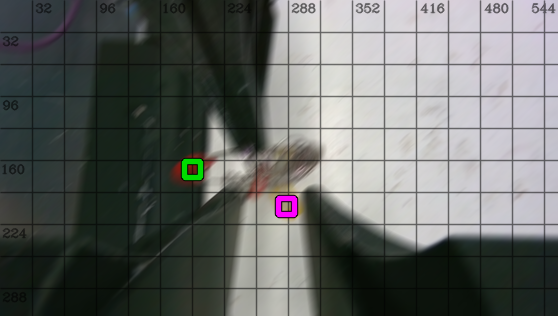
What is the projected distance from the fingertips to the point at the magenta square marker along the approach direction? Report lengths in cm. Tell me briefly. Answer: Looks like 8 centimetres.
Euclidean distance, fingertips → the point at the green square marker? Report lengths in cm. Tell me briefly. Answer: 5 centimetres, roughly.
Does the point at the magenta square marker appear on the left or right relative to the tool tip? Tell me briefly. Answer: Pretty sure it's right.
